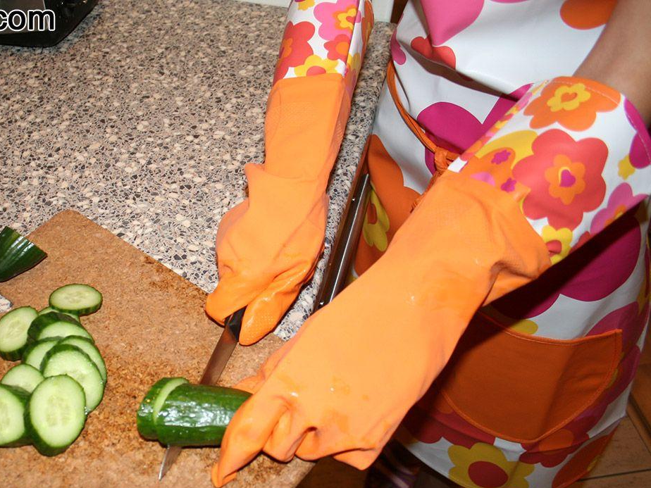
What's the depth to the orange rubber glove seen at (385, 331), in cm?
68.0 centimeters

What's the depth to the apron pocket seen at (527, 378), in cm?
85.3 centimeters

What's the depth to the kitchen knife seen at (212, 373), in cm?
72.4 centimeters

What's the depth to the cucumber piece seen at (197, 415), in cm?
66.9 centimeters

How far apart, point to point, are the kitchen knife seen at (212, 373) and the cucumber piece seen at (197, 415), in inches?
2.5 inches

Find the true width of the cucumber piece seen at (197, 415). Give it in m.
0.052 meters

